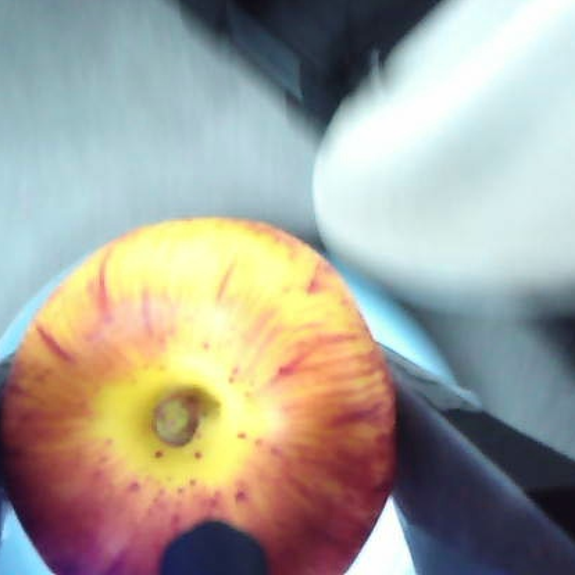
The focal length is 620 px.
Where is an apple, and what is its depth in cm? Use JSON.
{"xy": [200, 379], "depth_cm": 9.3}
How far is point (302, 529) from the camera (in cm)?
8.9
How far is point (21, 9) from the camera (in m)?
0.288
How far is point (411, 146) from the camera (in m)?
0.207
